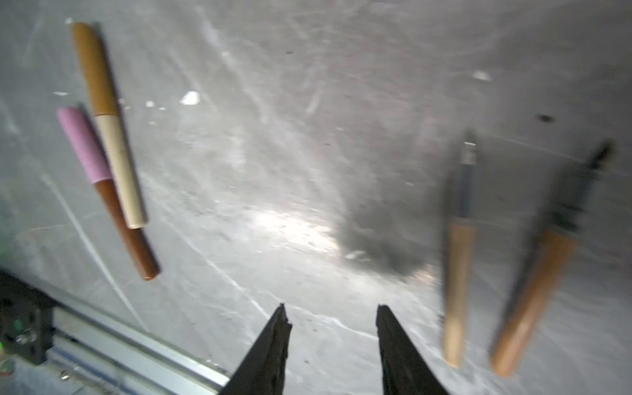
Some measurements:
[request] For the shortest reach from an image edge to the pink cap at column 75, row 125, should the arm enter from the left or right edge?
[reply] left
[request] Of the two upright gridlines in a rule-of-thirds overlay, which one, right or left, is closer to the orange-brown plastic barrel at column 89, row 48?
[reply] left
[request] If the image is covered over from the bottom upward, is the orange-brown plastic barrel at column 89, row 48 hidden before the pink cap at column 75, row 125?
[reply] no
